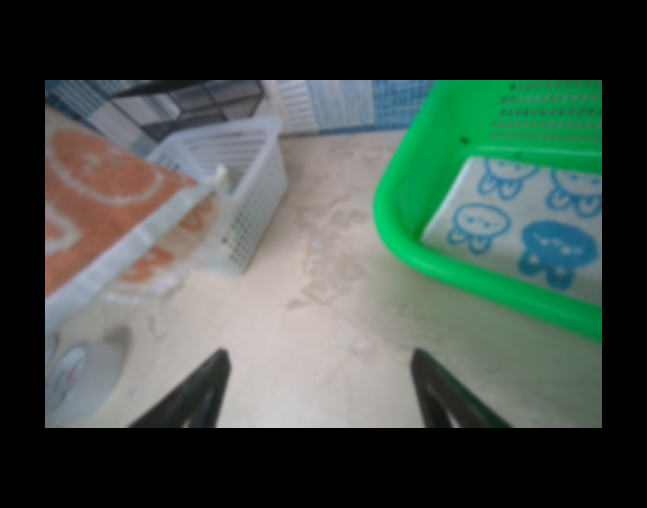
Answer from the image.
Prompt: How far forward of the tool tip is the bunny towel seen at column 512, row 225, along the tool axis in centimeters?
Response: ~12.6 cm

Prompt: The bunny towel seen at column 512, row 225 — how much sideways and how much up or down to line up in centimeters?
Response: right by 19.8 cm / up by 2.0 cm

